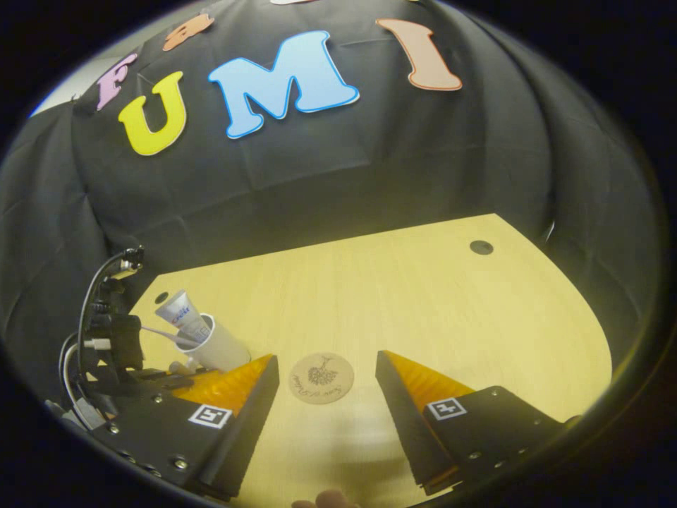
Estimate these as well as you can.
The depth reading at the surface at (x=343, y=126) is 44.4 centimetres.
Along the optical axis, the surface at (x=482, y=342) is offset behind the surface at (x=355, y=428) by 6.1 centimetres.
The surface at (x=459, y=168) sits 47.4 centimetres from the camera.
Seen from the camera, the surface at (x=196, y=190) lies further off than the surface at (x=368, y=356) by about 27.8 centimetres.
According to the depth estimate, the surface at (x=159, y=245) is 64.6 centimetres from the camera.
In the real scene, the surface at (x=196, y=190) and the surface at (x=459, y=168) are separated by 73.7 centimetres, point to point.
